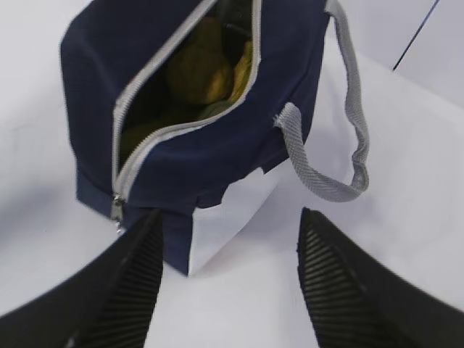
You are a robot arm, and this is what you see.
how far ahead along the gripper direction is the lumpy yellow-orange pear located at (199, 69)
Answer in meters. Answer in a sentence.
Along the gripper's pointing direction, the lumpy yellow-orange pear located at (199, 69) lies ahead of the fingertips by 0.283 m.
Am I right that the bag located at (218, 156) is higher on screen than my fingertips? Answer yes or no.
Yes.
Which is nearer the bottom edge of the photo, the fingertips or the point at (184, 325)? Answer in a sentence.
The point at (184, 325) is nearer the bottom of the photo than the fingertips.
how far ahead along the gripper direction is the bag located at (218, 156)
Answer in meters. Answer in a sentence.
Along the gripper's pointing direction, the bag located at (218, 156) lies ahead of the fingertips by 0.080 m.
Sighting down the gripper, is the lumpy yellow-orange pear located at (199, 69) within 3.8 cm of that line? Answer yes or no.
yes
